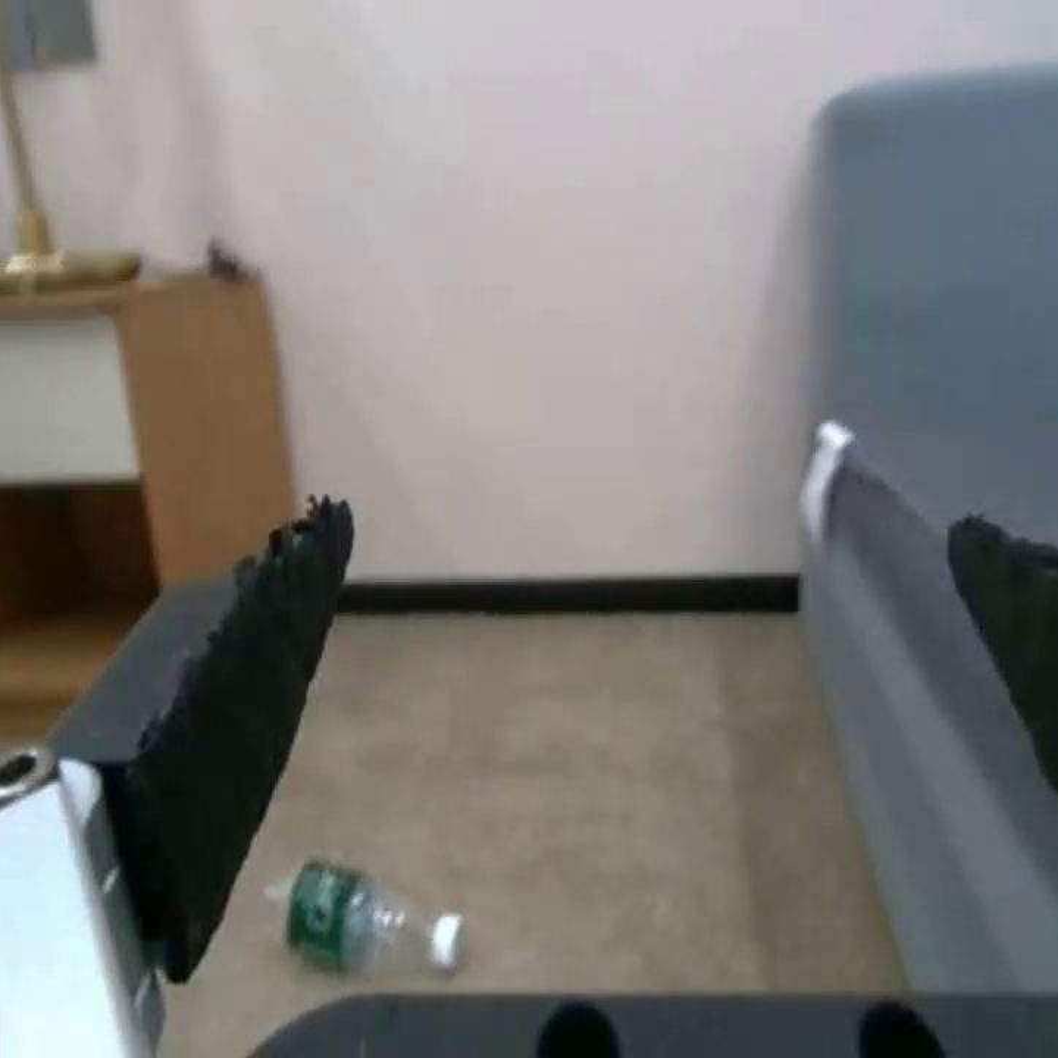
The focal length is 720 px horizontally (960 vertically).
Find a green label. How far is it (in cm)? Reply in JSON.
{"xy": [319, 901], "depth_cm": 63.0}
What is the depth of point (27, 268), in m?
0.86
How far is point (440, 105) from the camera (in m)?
1.05
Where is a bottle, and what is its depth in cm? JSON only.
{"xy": [353, 927], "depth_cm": 63.2}
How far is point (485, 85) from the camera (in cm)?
103.8
